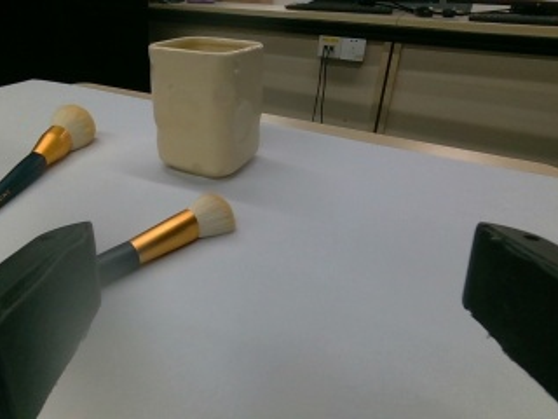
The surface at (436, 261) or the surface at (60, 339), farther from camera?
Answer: The surface at (436, 261)
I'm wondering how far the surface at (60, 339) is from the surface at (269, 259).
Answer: 184 mm
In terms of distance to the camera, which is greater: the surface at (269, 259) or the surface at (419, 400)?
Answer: The surface at (269, 259)
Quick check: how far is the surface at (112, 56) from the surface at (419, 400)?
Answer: 1475 mm
